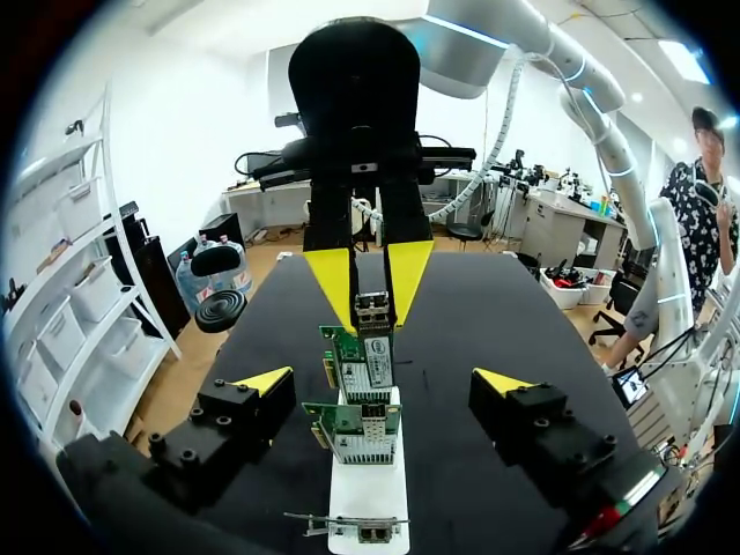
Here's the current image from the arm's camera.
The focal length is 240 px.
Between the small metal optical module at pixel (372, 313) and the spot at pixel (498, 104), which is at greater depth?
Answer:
spot at pixel (498, 104)
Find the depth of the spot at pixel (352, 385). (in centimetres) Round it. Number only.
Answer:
24
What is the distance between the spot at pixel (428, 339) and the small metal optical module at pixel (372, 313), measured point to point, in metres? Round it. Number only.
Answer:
0.32
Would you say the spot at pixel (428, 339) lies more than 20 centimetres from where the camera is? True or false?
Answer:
true
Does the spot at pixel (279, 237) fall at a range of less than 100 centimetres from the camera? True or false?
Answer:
false
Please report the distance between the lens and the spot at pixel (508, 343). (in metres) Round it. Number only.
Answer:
0.37
